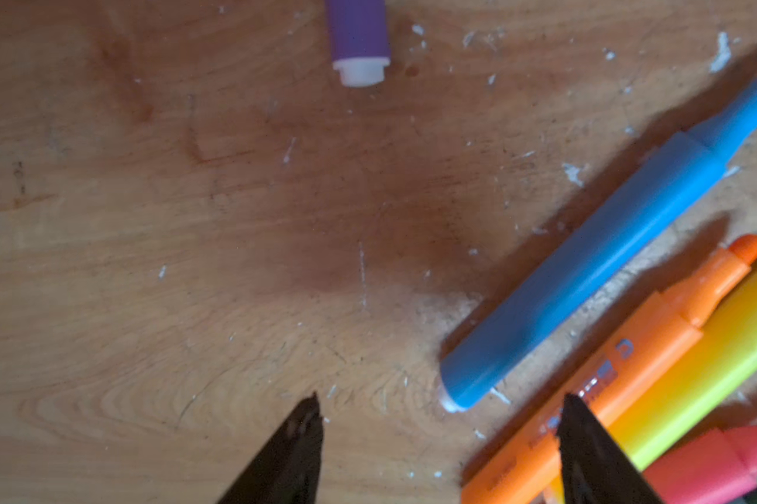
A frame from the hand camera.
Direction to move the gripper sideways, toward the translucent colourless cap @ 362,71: left.
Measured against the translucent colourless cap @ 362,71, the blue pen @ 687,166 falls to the right in the image.
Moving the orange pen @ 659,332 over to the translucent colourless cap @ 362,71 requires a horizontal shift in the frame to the left.
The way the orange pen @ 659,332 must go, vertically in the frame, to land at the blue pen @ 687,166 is up.
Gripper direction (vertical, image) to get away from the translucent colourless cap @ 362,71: down.
